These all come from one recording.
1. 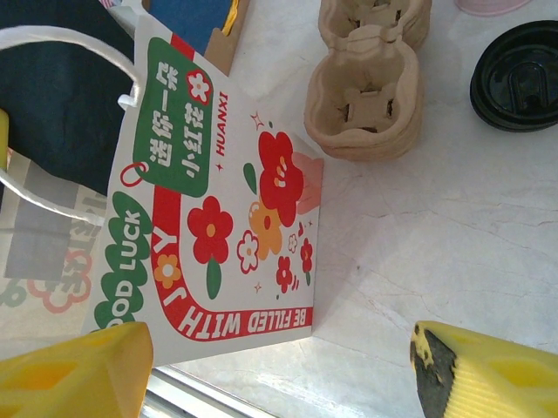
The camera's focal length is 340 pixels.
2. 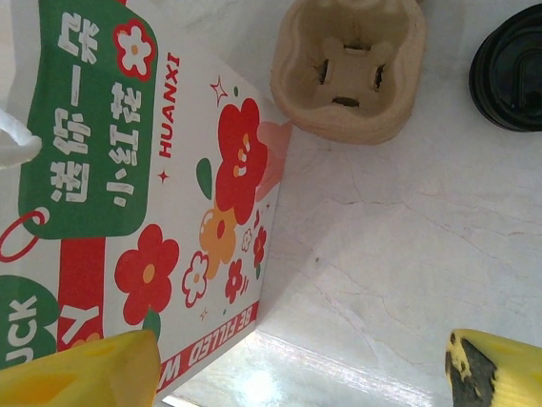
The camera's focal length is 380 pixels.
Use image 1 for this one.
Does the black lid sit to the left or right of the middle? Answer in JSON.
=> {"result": "right"}
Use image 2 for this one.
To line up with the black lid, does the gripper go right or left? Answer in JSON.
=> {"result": "right"}
